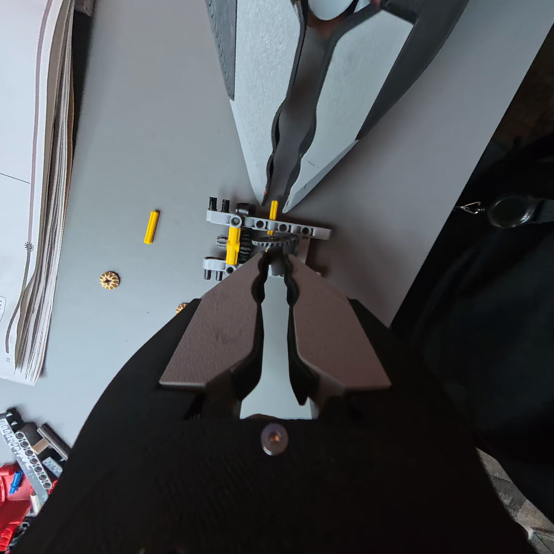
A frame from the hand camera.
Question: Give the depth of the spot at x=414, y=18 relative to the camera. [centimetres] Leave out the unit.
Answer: 8

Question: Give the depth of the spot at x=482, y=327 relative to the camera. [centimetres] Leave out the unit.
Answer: 20

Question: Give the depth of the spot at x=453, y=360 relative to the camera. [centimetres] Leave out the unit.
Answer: 23

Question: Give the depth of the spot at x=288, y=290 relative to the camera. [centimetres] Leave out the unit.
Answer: 11

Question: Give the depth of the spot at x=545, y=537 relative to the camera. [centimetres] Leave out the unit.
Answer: 121

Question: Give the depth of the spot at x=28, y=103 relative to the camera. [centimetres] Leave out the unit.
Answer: 13

